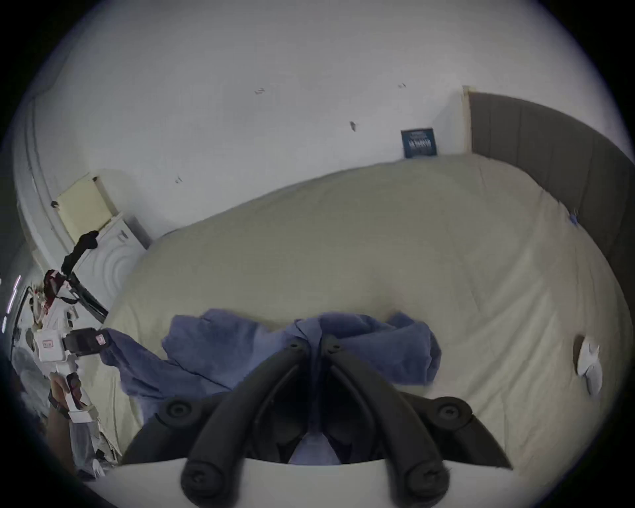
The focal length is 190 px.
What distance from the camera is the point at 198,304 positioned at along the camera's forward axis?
0.406 meters

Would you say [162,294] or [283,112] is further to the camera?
[283,112]

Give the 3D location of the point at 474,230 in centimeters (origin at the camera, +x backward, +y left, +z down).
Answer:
(-31.1, -33.7, -5.2)

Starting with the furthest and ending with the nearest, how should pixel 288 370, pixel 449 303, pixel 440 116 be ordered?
pixel 440 116 → pixel 449 303 → pixel 288 370

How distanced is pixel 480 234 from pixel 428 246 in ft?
0.433

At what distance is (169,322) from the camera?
383 mm

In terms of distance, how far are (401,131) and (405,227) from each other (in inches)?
24.38

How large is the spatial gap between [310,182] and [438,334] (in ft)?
2.442

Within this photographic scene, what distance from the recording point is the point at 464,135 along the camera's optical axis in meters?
0.637

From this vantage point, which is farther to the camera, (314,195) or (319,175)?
(319,175)

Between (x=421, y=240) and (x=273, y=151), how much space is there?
0.743m

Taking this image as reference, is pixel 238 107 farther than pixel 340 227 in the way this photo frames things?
Yes

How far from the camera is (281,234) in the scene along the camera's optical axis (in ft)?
1.721

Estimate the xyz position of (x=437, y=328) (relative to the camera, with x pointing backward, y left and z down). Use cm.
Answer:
(-22.2, -17.2, 10.7)

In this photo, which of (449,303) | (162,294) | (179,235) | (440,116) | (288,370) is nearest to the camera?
(288,370)

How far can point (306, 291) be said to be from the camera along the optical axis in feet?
1.138

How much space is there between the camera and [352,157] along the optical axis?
788 millimetres

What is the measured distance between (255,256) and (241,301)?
14.3cm

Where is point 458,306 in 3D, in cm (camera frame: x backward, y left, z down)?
(-23.0, -21.6, 8.0)

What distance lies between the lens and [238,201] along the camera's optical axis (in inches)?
36.77

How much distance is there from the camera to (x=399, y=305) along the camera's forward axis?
0.270 meters

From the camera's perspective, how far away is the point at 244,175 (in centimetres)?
84.1

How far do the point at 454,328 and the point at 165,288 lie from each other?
790 millimetres
